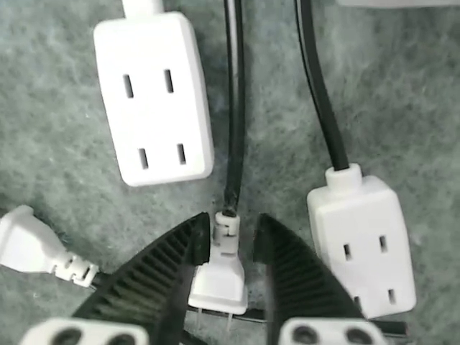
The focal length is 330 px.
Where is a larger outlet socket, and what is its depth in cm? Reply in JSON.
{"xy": [154, 97], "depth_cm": 10.4}
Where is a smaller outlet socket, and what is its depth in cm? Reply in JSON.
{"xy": [363, 241], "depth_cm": 11.5}
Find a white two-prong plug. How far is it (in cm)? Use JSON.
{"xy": [217, 276], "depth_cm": 12.3}
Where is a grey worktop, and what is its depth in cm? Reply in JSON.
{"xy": [50, 122], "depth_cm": 12.6}
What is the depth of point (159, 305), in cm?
8.3
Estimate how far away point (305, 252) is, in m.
0.104
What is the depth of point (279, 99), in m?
0.118
